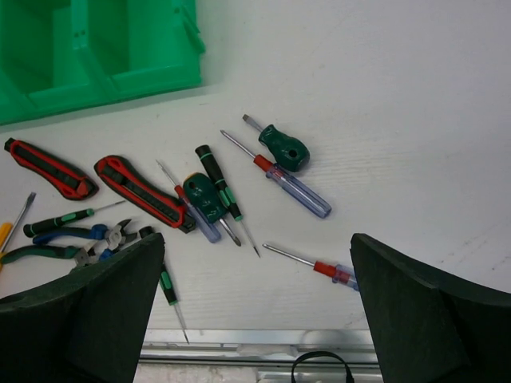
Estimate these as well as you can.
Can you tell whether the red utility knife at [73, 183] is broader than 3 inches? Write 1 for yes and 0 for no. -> 0
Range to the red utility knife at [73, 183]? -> It's roughly 0.395 meters from the lens.
